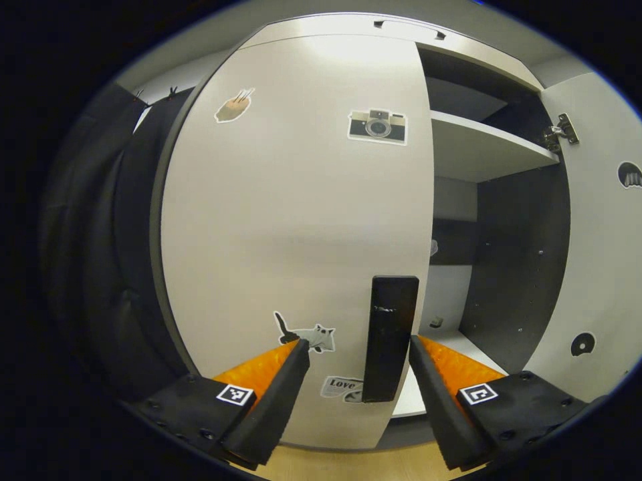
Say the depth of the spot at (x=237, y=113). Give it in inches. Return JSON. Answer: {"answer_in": 6.5}
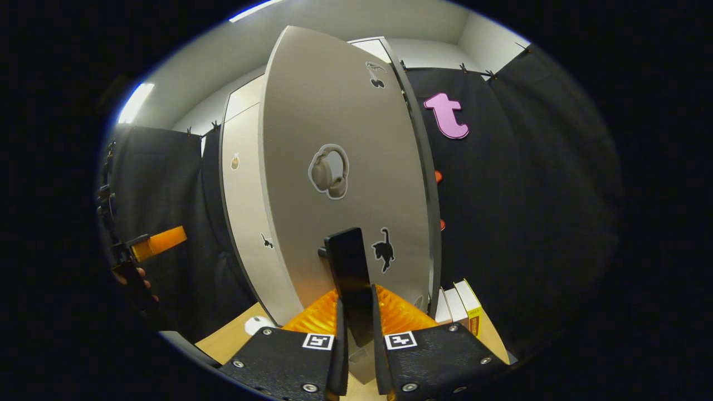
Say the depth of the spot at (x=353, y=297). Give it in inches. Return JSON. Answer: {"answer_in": 4.8}
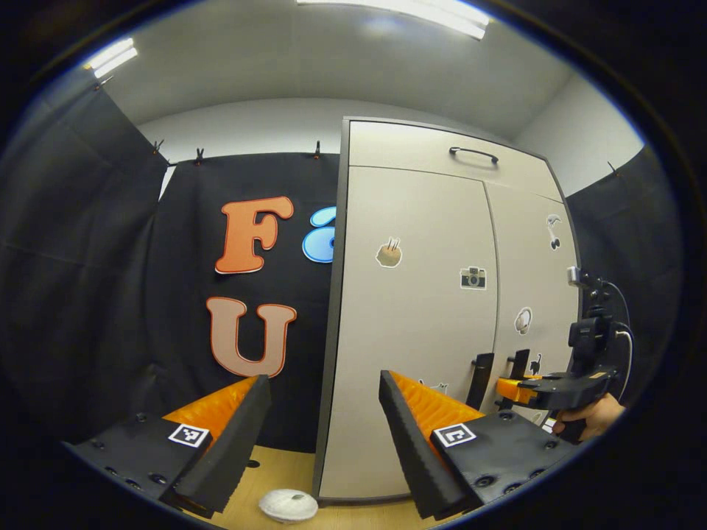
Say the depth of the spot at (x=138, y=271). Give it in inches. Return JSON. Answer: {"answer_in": 21.9}
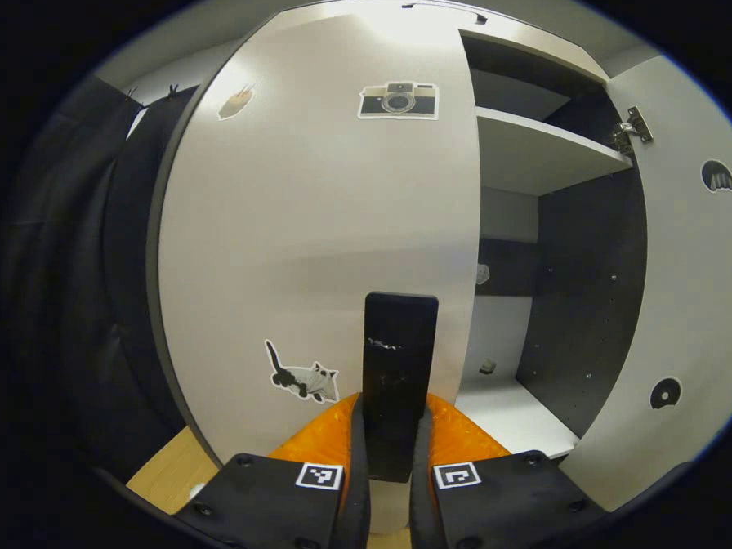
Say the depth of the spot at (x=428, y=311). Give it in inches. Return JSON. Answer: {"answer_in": 4.1}
